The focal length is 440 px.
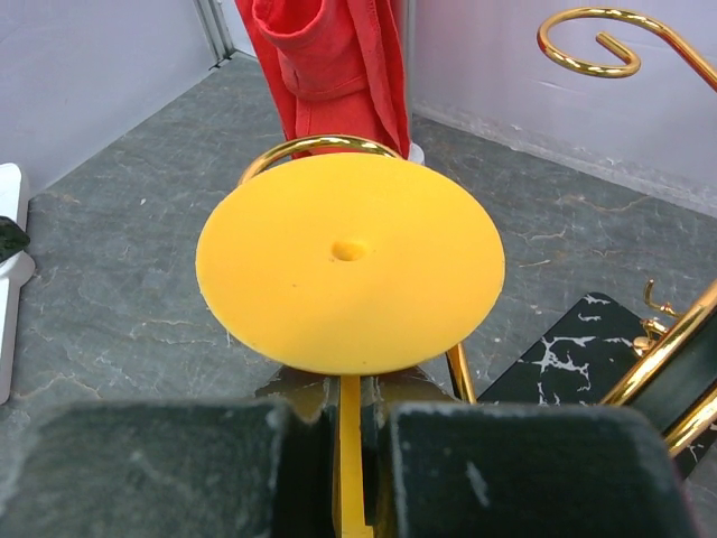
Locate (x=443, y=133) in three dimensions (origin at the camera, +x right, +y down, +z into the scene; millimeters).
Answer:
(115, -185, 593)

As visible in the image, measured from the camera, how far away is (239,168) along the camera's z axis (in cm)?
59.0

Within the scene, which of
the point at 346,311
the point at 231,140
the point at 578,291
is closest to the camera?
the point at 346,311

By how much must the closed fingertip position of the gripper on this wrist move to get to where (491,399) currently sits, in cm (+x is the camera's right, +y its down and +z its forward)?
(11.3, 9.1, 21.4)

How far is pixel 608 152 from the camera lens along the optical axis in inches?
19.70

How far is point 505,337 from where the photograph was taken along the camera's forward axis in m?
0.413

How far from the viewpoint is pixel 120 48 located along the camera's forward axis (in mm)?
675

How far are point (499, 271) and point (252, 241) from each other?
0.200 ft

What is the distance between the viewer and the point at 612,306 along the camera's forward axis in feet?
1.315

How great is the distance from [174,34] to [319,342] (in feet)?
2.711

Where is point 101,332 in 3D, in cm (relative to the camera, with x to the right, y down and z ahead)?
(-27.1, 6.5, 45.7)

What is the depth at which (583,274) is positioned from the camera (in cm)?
44.7

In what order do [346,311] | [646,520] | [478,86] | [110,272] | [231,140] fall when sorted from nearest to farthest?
[646,520]
[346,311]
[110,272]
[478,86]
[231,140]

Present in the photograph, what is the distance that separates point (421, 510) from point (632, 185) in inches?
22.86

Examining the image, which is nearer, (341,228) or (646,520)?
(646,520)

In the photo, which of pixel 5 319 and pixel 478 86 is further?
pixel 478 86

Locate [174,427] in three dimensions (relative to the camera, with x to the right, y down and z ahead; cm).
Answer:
(-1.4, 1.2, 3.3)

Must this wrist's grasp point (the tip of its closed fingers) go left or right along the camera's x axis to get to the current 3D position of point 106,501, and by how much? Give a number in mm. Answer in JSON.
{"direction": "left", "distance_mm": 16}

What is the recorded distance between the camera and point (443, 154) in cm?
57.1

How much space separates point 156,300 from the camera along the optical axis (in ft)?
1.557

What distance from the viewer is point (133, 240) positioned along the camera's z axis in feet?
1.740

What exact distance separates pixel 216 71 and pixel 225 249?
751 mm

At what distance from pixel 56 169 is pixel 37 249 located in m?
0.181

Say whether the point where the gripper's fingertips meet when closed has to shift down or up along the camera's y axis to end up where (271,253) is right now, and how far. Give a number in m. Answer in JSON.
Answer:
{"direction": "up", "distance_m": 0.021}

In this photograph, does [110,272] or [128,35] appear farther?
[128,35]

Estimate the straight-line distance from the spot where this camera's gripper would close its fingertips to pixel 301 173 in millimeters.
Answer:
52

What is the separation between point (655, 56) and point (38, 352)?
678mm
